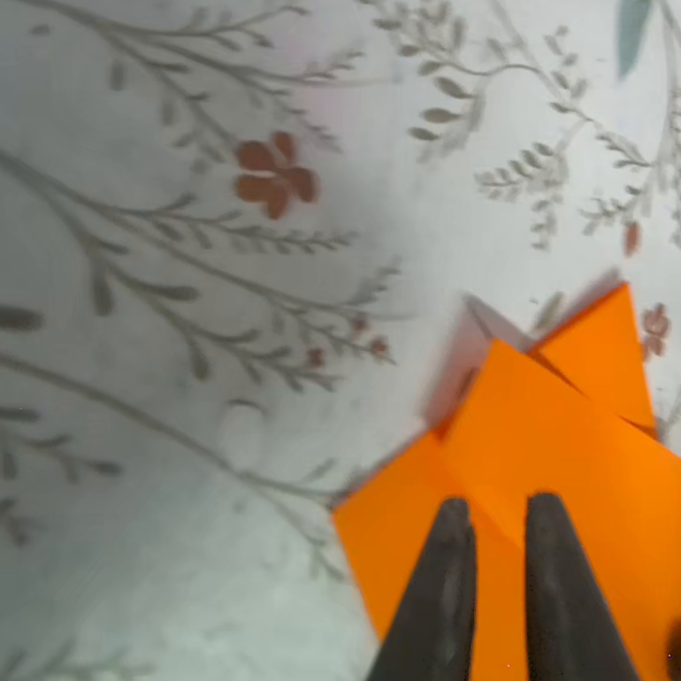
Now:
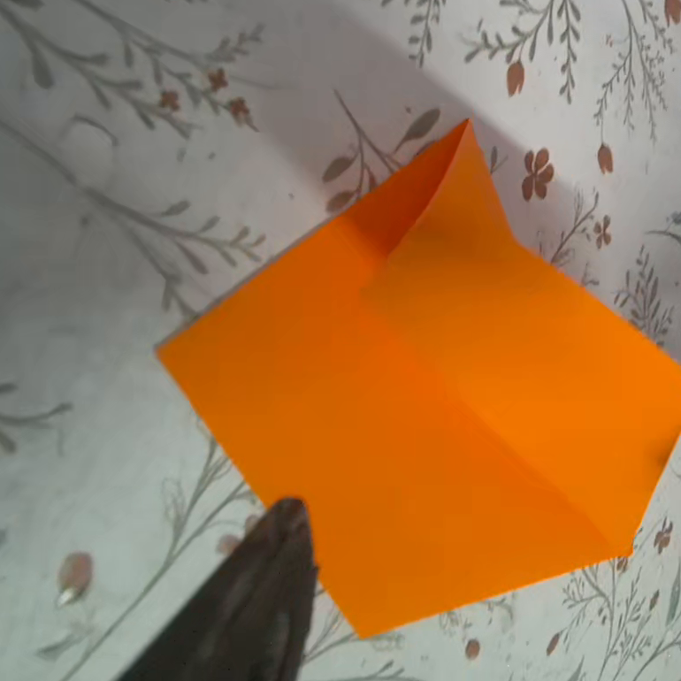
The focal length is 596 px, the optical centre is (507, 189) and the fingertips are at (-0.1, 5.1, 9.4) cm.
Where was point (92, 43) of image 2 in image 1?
[244, 321]
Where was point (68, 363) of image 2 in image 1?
[223, 664]
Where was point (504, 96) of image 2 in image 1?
[621, 260]
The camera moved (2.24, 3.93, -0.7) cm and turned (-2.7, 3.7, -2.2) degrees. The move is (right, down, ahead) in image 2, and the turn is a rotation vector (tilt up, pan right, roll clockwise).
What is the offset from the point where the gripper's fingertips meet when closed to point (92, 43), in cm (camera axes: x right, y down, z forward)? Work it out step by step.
Match in image 1: (244, 321)
Lens distortion: small
With the camera's turn undone = (244, 321) rotated by (2.7, -3.7, 2.2) degrees = (195, 284)
Shift in y = 284 - 43 = 241 px
Pixels from centre = 284 - 189 = 95 px
Depth = (focal length × move down - pixels from centre × move ahead) / shift = (596 × 3.93 - 95 × (-0.7)) / 241 = (2342.28 - (-66.5)) / 241 = 2408.78 / 241 = 10.0 cm
Right of the camera ≈ -7.0 cm
Down from the camera ≈ -2.3 cm
Offset = (right, down, depth) - fingertips = (-7.0, -2.3, 10.0) - (-0.1, 5.1, 9.4) = (-6.9, -7.4, 0.6) cm
Is that point where the fingertips would close? no
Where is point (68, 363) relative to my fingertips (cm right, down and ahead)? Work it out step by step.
Match in image 1: (223, 664)
Lens distortion: small
With the camera's turn undone = (223, 664) rotated by (2.7, -3.7, 2.2) degrees = (168, 623)
Shift in y = 623 - 363 = 260 px
Pixels from centre = 623 - 189 = 434 px
Depth = (focal length × move down - pixels from centre × move ahead) / shift = (596 × 3.93 - 434 × (-0.7)) / 260 = (2342.28 - (-303.8)) / 260 = 2646.08 / 260 = 10.2 cm
Right of the camera ≈ -7.5 cm
Down from the camera ≈ 2.8 cm
Offset = (right, down, depth) - fingertips = (-7.5, 2.8, 10.2) - (-0.1, 5.1, 9.4) = (-7.4, -2.3, 0.8) cm
Is that point where the fingertips would close? no
